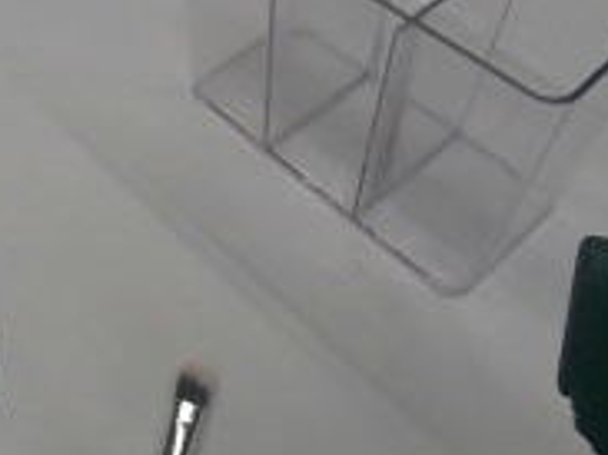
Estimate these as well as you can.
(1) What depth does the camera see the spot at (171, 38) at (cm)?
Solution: 28.9 cm
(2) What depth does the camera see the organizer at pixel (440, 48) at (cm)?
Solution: 17.0 cm
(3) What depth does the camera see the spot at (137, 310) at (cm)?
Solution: 22.0 cm
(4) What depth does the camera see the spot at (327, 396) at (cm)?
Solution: 21.1 cm
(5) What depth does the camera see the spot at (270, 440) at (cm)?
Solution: 20.2 cm
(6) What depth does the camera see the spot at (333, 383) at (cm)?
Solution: 21.3 cm
